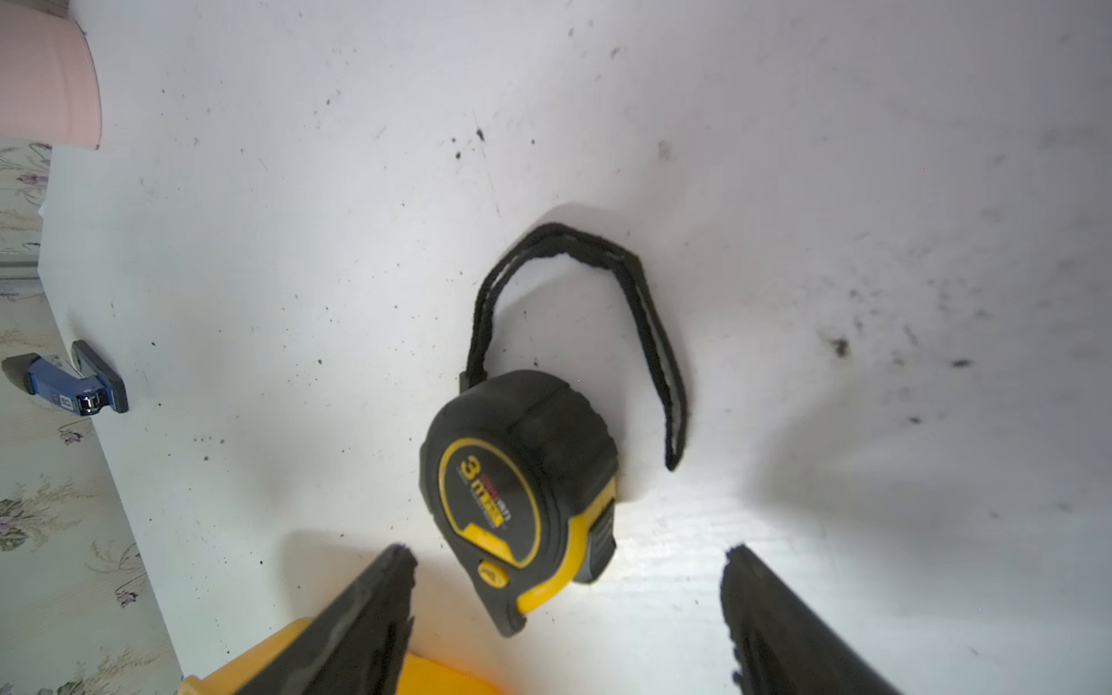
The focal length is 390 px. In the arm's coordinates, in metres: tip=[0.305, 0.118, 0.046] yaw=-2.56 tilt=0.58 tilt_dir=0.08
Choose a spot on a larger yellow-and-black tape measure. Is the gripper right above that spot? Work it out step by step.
Larger yellow-and-black tape measure: at (519, 452)
Spot straight below the gripper: (578, 546)
Offset right in the picture ≈ -0.016 m
Offset up in the picture ≈ 0.023 m
Picture right, in the arm's axes = (cos(yaw), sin(yaw)) = (cos(-2.56), sin(-2.56)) = (-0.836, -0.549)
Picture up, in the arm's axes = (-sin(yaw), cos(yaw)) = (0.549, -0.836)
Move = offset right × picture right + offset up × picture up = -0.016 × (-0.836, -0.549) + 0.023 × (0.549, -0.836) = (0.026, -0.010) m
Target = tip + move = (0.305, 0.118) + (0.026, -0.010) = (0.331, 0.108) m
Distance to move = √(0.026² + (-0.010)²) = 0.028 m
Lined up (within 0.02 m)? 0.028 ≥ 0.02, so no
